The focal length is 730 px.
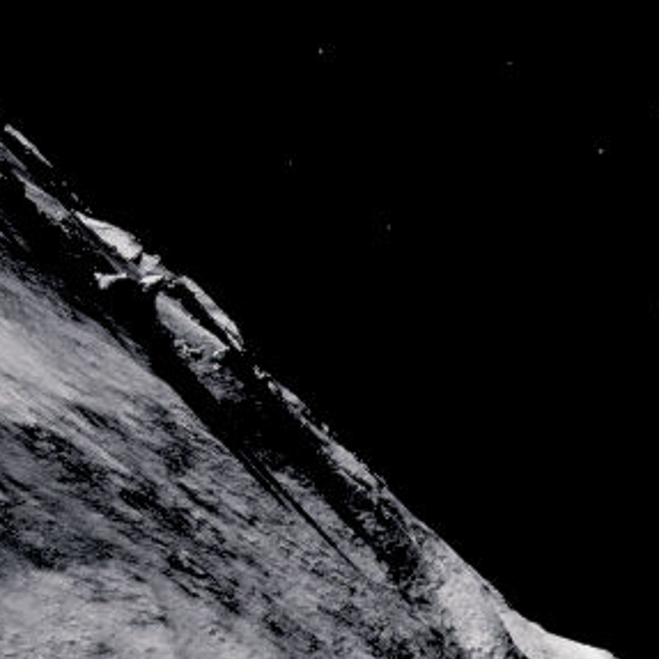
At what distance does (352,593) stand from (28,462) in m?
31.7

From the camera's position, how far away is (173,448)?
37055 mm

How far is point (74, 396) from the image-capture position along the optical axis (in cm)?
2836

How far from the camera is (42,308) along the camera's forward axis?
41.5 metres

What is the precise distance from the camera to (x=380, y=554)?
63695 millimetres

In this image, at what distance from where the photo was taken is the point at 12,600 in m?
10.3

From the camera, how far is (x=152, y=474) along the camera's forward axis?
2750cm

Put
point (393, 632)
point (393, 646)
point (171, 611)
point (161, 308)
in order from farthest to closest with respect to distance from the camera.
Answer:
point (161, 308)
point (393, 632)
point (393, 646)
point (171, 611)

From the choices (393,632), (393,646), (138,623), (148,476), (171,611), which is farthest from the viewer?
(393,632)

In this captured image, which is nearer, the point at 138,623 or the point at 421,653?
the point at 138,623

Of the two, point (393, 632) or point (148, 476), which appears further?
point (393, 632)

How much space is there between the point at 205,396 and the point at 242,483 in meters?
16.6

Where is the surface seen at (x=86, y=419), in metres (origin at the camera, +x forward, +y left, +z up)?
(26.02, 8.65, -3.32)

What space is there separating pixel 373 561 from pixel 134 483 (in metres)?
40.9

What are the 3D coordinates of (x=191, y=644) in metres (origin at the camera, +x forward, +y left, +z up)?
(14.40, 2.79, -6.44)

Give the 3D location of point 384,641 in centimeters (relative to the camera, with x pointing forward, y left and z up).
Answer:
(3999, -312, -1778)

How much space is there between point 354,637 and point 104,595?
83.2ft

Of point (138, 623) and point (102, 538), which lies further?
point (102, 538)

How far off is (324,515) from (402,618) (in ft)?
39.5

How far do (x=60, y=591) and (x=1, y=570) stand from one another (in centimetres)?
127

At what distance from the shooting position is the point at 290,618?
27065 millimetres

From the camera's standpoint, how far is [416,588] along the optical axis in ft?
210

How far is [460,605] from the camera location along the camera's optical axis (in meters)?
67.0
